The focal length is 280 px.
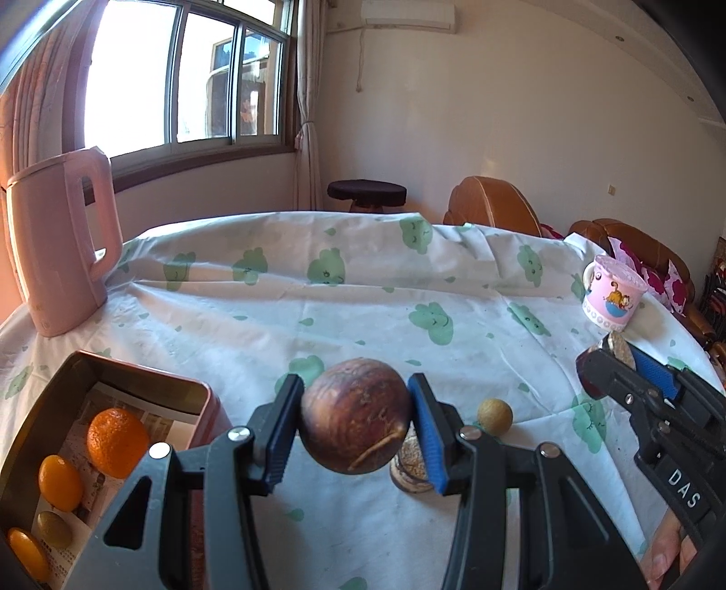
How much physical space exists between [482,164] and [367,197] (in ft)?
3.561

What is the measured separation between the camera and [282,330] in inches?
9.31

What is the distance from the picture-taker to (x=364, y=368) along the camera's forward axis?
0.334ft

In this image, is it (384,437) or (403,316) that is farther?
(403,316)

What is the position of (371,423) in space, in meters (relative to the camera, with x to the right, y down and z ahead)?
(0.005, 0.038, 0.087)

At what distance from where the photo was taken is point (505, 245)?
1.137 ft

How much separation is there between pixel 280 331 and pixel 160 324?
13.5 centimetres

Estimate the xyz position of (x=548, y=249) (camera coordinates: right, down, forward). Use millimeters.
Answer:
(306, -97, 353)

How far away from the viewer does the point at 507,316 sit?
283 mm

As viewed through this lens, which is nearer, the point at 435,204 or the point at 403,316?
the point at 403,316

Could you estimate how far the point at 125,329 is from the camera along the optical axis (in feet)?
0.724

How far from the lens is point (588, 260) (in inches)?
13.92

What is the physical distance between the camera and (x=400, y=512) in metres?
0.121

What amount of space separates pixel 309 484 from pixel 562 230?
110.58 inches

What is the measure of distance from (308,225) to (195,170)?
1250mm

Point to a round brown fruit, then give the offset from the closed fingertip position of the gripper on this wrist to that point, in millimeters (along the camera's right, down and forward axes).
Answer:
(356,415), offset (1, 0, -43)

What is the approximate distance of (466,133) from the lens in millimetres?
1825

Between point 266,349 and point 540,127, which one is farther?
point 540,127
